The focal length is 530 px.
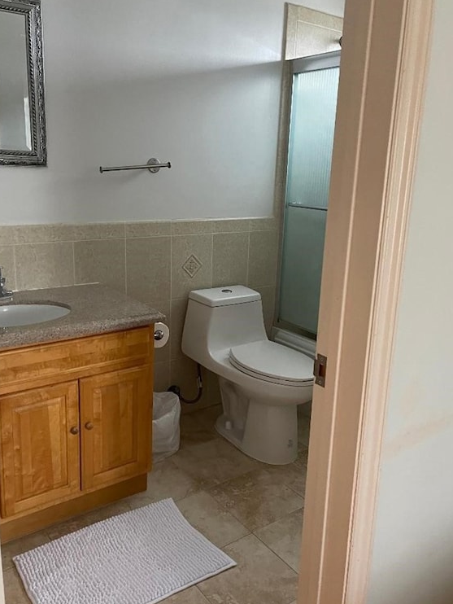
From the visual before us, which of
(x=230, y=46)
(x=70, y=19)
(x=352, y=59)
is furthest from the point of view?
(x=230, y=46)

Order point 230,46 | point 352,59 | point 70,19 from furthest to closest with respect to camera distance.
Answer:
point 230,46
point 70,19
point 352,59

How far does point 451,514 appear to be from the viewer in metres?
1.45

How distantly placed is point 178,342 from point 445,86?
1.97m

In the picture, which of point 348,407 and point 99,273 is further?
point 99,273

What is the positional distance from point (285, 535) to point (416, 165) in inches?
60.4

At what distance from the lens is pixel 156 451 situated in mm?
2477

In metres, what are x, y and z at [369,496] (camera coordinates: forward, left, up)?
(1.16, -0.31, -0.42)

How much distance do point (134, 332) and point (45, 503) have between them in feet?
2.23

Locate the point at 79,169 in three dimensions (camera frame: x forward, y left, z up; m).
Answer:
(2.27, 0.63, 0.57)

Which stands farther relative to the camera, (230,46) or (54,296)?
(230,46)

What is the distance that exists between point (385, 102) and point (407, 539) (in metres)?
1.03

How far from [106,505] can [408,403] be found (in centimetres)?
143

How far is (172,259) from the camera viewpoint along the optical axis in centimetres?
263

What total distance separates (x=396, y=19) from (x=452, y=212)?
0.41m

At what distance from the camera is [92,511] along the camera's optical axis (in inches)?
83.4

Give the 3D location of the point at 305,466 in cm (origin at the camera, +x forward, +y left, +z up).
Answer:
(249, -37, -76)

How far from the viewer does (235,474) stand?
2.40 m

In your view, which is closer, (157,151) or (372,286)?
(372,286)

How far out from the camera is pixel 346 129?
3.28 ft

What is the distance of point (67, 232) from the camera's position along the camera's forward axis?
2277 mm

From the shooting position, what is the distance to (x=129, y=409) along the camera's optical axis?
2.04 m

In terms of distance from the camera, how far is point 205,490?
2278mm
